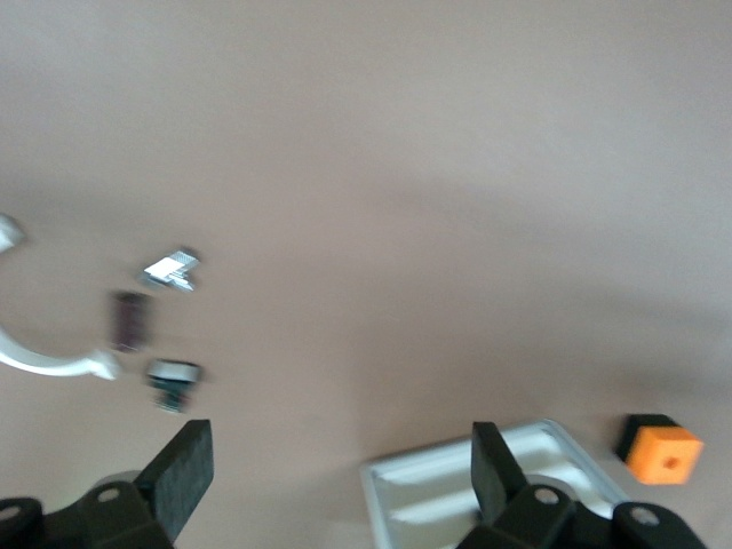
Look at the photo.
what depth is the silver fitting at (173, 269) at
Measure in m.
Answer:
0.474 m
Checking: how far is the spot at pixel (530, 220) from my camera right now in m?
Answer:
0.538 m
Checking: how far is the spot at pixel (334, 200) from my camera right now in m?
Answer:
0.489 m
